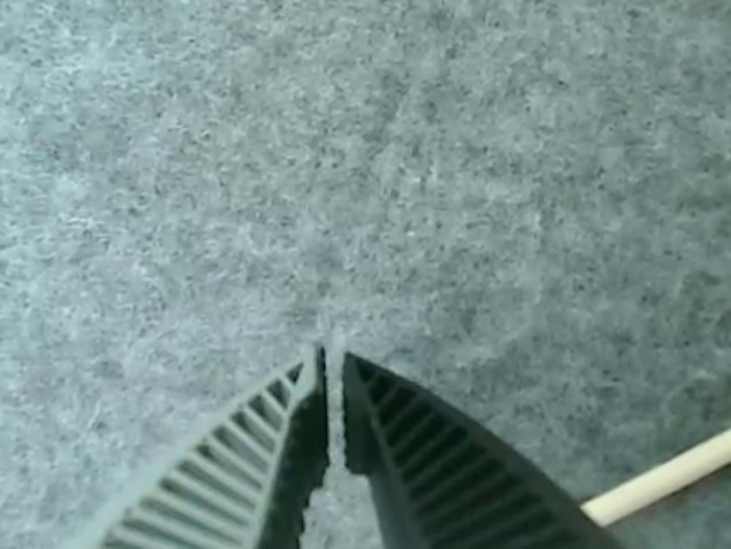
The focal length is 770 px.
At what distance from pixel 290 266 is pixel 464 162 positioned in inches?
1.75

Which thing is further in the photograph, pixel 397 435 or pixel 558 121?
pixel 558 121

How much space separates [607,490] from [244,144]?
0.108 metres

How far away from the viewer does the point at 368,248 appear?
168 mm

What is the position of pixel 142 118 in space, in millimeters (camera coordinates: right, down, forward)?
(-50, -35, 172)

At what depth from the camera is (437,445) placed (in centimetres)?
10.4

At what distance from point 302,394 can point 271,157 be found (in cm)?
7.0

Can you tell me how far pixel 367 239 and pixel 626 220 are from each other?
56 mm

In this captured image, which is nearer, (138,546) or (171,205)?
(138,546)

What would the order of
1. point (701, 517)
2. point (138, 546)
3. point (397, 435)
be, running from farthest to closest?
point (701, 517)
point (397, 435)
point (138, 546)

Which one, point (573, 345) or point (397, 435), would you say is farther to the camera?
point (573, 345)

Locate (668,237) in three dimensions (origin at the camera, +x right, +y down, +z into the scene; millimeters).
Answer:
(66, -8, 164)

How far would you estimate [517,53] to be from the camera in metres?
0.167

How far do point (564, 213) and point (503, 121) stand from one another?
24mm

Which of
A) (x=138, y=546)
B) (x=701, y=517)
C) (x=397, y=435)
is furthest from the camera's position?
(x=701, y=517)

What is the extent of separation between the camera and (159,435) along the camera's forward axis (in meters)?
0.169

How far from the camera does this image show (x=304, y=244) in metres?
0.169

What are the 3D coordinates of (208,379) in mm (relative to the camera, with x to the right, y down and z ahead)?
(-34, 23, 169)

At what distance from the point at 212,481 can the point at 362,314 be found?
7.3 centimetres

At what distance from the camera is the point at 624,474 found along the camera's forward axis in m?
0.164

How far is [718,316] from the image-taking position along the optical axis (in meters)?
0.164

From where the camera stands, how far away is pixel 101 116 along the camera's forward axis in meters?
0.172

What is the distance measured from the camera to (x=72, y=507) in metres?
0.170
